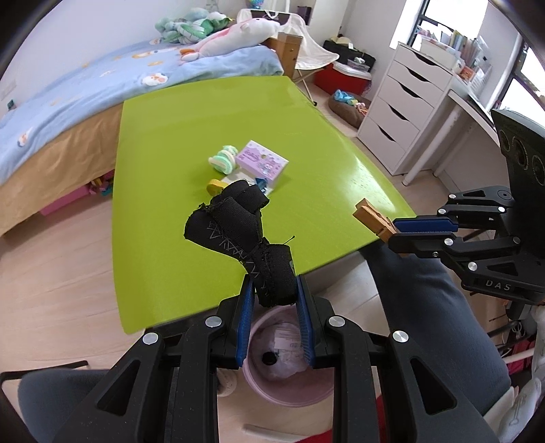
- Depth check: is the clothespin at 373,218 in front of the purple card box at 262,164 from the camera's point of view? Answer yes or no.
- yes
- Which is more close to camera, the black fabric strap at 245,235 or the green table at 170,204? Answer in a sentence.
- In this photo, of the black fabric strap at 245,235 and the green table at 170,204, the one closer to the camera is the black fabric strap.
- the spot at 317,209 further than 20 centimetres from cam
Answer yes or no.
- yes
- Does the gap between the lens and the spot at 141,192 exceed 60 centimetres? Answer yes or no.
- no
- Give an estimate of the distance between the green table at 170,204 and the black fabric strap at 245,235. Answer in a sentence.
- The actual distance between the green table at 170,204 and the black fabric strap at 245,235 is close to 18.3 centimetres.
- Work out how far the purple card box at 262,164 is from the clothespin at 373,218. Answer in a sentence.
- The distance of the purple card box at 262,164 from the clothespin at 373,218 is about 17.0 centimetres.
- What distance separates the spot at 241,376 from the camera? Answer in a sentence.
- The spot at 241,376 is at a depth of 45.2 centimetres.
- Let me know the depth of the spot at 349,131. Answer in a sentence.
- The spot at 349,131 has a depth from the camera of 115.6 centimetres.
